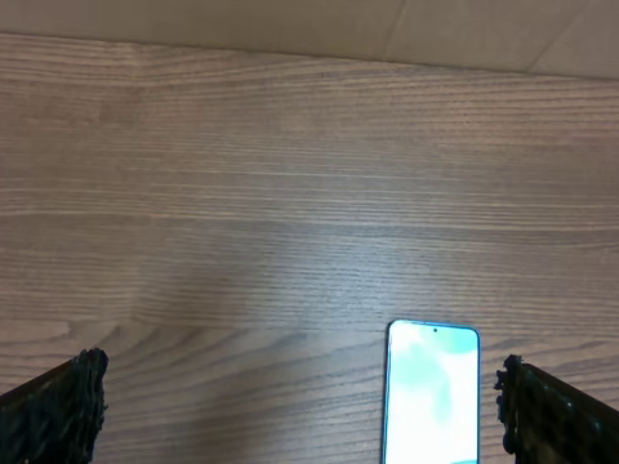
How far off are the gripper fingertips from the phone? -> 27.1 cm
